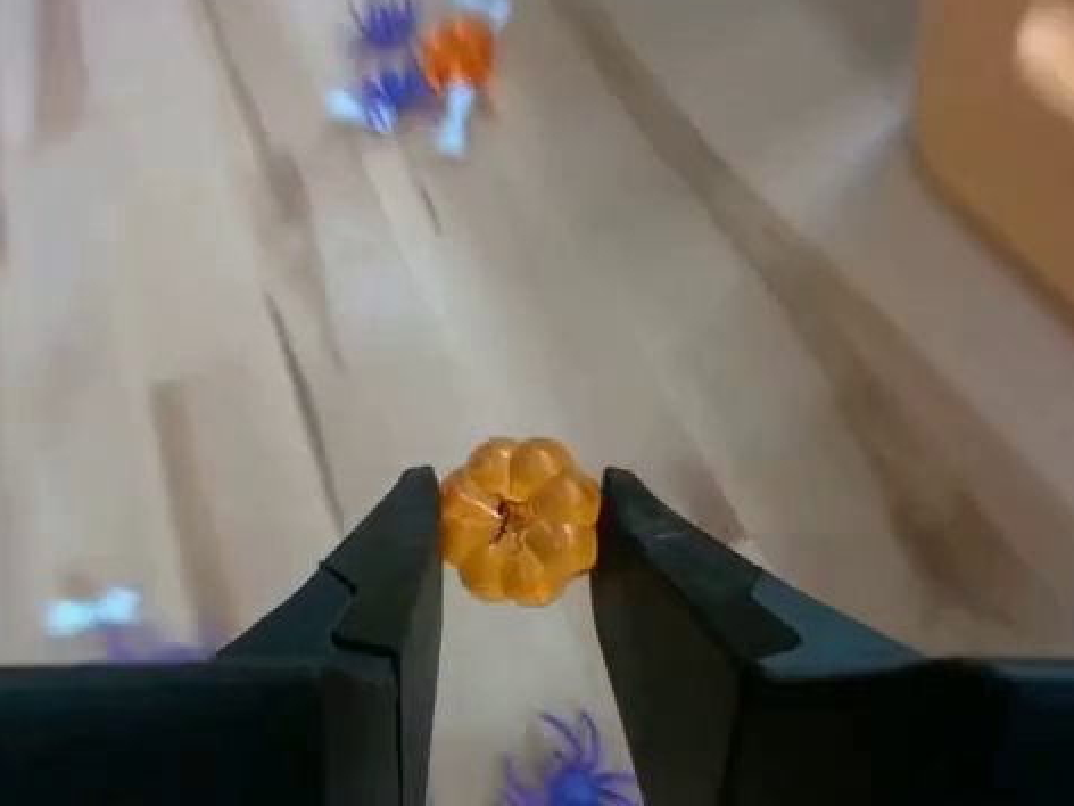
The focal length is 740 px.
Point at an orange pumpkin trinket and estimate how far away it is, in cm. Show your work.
Position in the image: (519, 497)
Edge pixels: (519, 442), (519, 602)
Size in the image = 602 - 442 = 160 px
Actual size ≈ 2.1 cm
Distance = focal length * actual size / size in the image = 740 * 2.1 / 160 = 9.7 cm
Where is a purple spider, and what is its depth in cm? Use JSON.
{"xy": [387, 21], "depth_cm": 25.6}
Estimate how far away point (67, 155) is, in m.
0.277
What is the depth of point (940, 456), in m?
0.154
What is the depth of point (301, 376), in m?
0.208
